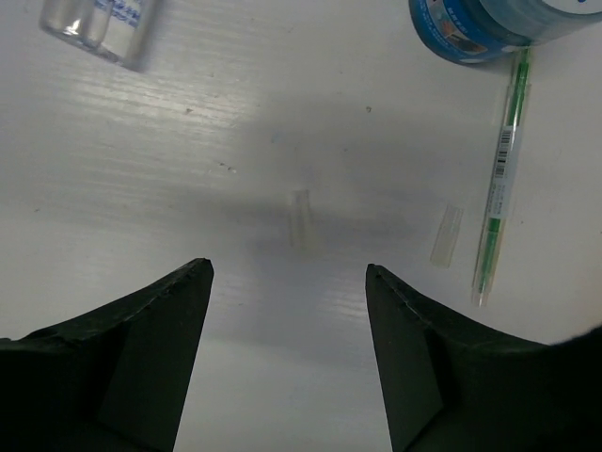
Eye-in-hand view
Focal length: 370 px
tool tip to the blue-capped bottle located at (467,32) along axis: 7.4 cm.
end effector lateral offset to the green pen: 11.5 cm right.
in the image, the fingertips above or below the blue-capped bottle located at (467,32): Below.
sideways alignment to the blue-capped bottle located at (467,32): 7.3 cm right.
